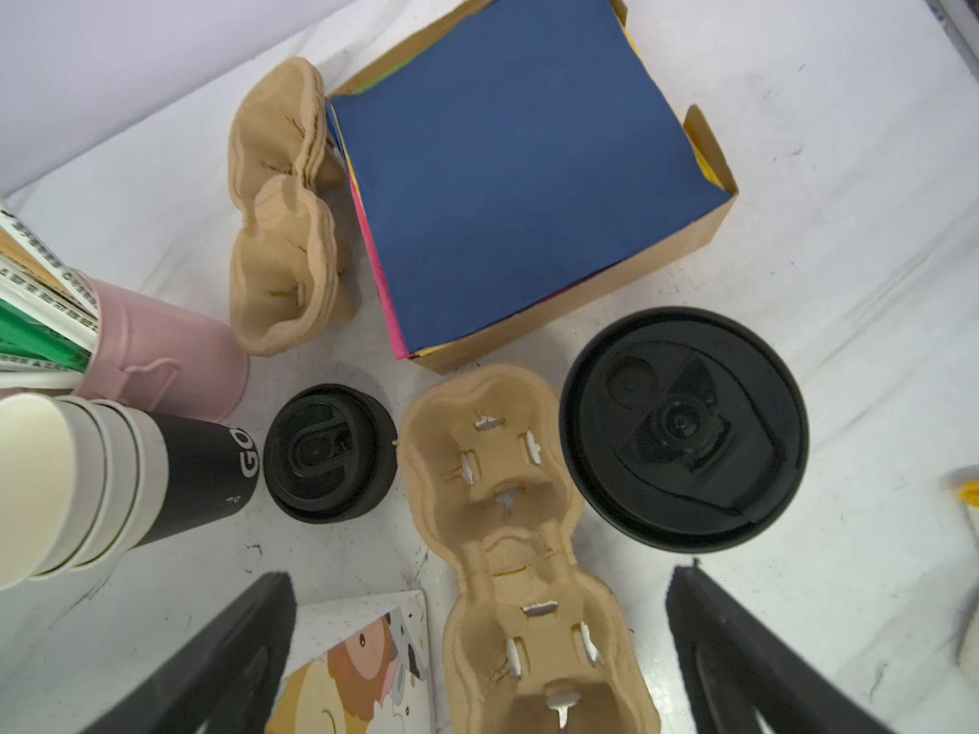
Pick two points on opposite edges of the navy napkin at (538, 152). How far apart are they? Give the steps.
Real span ≈ 20.6 cm
Opposite edges: (364, 239), (661, 92)
Span in the image = √((661 - 364)² + (239 - 92)²) = 331 px
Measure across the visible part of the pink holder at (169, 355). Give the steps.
Real span ≈ 10.7 cm
Opposite edges: (99, 340), (248, 375)
Span in the image = √((248 - 99)² + (375 - 340)²) = 153 px
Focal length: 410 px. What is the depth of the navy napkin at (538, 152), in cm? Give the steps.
Distance = focal length × real span / span in the image = 410 × 20.6 / 331 = 25.5 cm
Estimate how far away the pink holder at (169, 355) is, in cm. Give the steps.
Distance = focal length × real span / span in the image = 410 × 10.7 / 153 = 28.7 cm
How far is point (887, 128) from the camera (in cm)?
25.9
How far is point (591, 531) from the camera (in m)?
0.265
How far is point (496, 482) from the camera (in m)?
0.281
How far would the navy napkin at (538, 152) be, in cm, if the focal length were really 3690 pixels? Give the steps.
Distance = focal length × real span / span in the image = 3690 × 20.6 / 331 = 229.6 cm
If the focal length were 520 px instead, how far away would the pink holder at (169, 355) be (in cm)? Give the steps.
Distance = focal length × real span / span in the image = 520 × 10.7 / 153 = 36.4 cm
